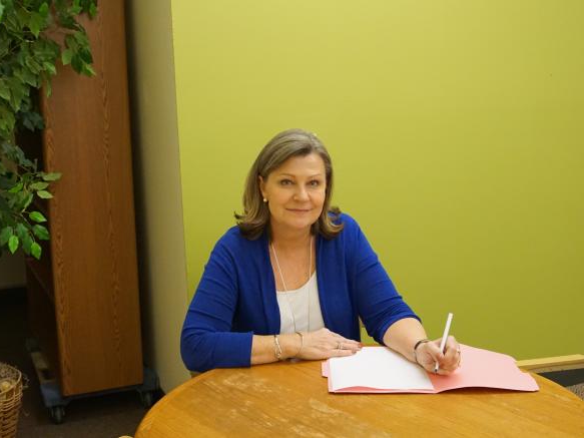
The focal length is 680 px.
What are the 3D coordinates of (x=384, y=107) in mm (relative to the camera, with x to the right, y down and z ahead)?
(381, -459, 2789)

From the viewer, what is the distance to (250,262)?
1.98 m

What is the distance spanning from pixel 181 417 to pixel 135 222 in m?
1.79

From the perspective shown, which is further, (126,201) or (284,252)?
(126,201)

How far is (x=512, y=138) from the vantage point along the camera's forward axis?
10.1 feet

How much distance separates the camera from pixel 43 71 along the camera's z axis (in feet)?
8.24

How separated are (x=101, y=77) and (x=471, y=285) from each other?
74.0 inches

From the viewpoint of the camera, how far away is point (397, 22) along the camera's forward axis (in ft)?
9.00

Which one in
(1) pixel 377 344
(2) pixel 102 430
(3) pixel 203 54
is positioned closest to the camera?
(1) pixel 377 344

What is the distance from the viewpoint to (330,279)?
203 centimetres

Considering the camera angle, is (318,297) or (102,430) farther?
(102,430)

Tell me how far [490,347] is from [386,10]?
167 centimetres

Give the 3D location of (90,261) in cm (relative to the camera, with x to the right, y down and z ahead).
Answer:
(-85, 18, 286)

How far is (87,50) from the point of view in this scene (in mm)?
2598

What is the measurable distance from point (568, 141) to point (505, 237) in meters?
0.56

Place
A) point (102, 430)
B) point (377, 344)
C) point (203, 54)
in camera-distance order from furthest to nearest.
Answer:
point (102, 430), point (203, 54), point (377, 344)

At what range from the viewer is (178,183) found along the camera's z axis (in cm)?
253

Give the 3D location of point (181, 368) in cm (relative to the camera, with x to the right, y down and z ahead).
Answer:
(-45, 61, 278)

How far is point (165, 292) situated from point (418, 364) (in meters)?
1.46

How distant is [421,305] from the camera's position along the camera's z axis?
3.03 m

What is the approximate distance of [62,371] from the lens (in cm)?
289

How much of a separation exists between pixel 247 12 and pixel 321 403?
153cm

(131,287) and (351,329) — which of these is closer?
(351,329)
